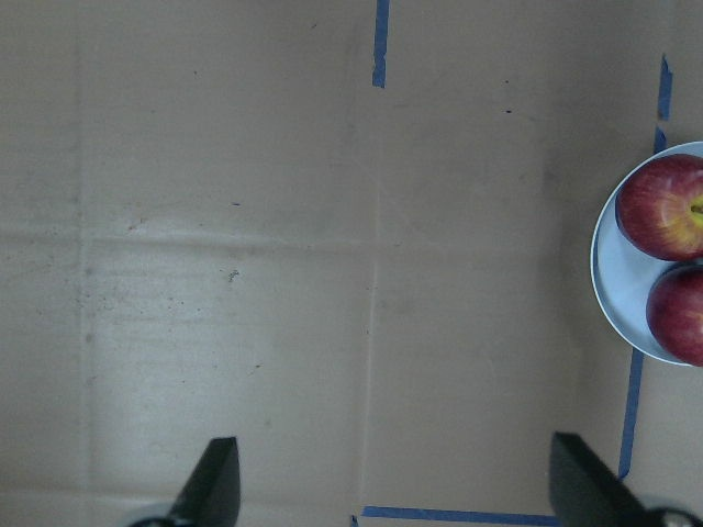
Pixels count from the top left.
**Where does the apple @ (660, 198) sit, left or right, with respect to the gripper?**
Right.

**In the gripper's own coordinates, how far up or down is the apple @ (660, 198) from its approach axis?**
Up by 3.3 in.

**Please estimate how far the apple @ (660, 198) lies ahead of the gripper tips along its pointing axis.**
About 8.1 in.

